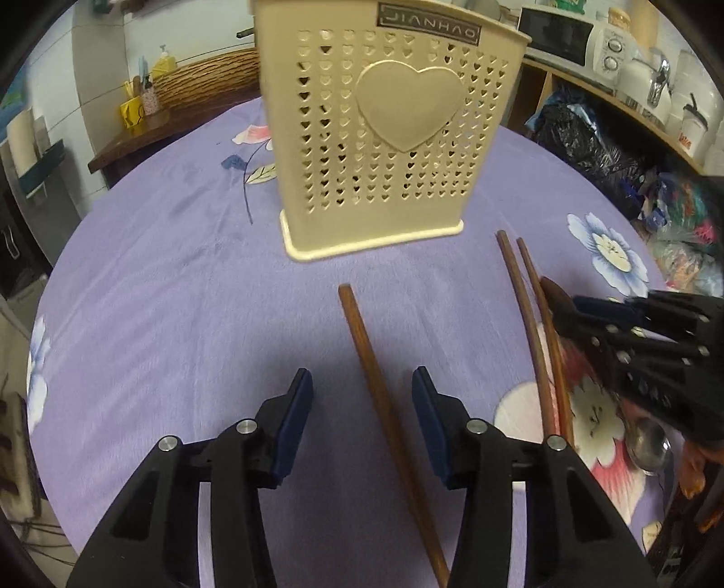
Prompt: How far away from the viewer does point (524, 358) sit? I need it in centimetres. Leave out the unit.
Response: 14.0

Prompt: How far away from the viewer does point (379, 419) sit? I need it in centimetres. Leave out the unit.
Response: 11.9

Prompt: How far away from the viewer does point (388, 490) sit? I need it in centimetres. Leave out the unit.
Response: 10.0

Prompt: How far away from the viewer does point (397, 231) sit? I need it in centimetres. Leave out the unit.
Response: 18.1

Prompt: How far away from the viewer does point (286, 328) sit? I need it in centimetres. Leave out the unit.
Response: 14.3

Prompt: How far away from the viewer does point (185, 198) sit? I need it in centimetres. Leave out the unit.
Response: 21.2

